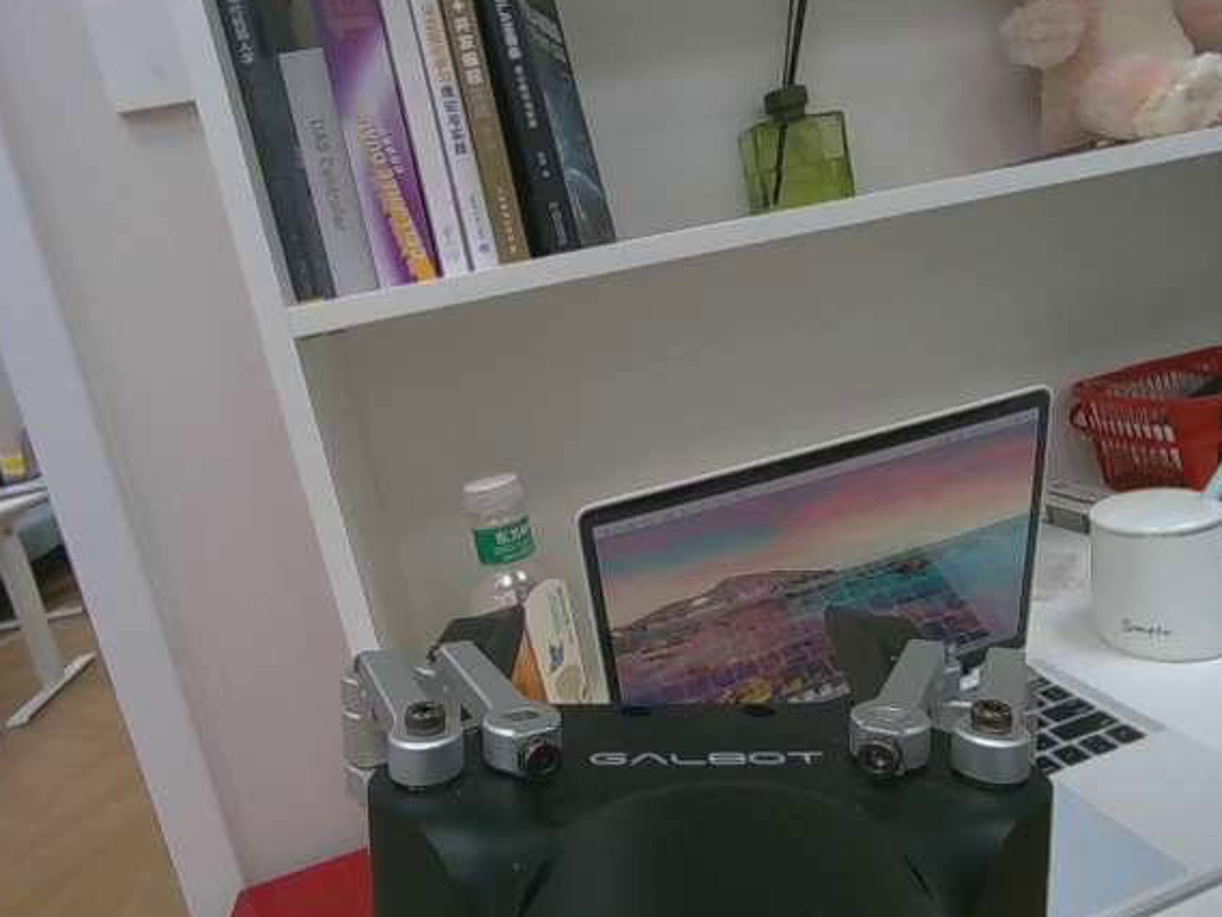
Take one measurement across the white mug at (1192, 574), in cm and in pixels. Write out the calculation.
Actual size ≈ 11.2 cm
Opposite edges: (1192, 491), (1192, 659)
Size in the image = 659 - 491 = 168 px
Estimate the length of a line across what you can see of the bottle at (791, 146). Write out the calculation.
Actual size ≈ 9.8 cm
Opposite edges: (743, 155), (847, 137)
Size in the image = sqrt((847 - 743)^2 + (155 - 137)^2) = 106 px
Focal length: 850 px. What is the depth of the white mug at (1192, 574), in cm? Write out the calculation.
Distance = focal length * actual size / size in the image = 850 * 11.2 / 168 = 56.7 cm
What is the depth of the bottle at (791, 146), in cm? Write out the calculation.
Distance = focal length * actual size / size in the image = 850 * 9.8 / 106 = 78.6 cm
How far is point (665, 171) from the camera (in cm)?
78.6
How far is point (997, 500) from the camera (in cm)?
52.9
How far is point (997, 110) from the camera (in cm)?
85.5
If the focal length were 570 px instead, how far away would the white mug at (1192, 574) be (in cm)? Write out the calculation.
Distance = focal length * actual size / size in the image = 570 * 11.2 / 168 = 38.0 cm
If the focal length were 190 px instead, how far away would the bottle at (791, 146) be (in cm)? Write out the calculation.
Distance = focal length * actual size / size in the image = 190 * 9.8 / 106 = 17.6 cm
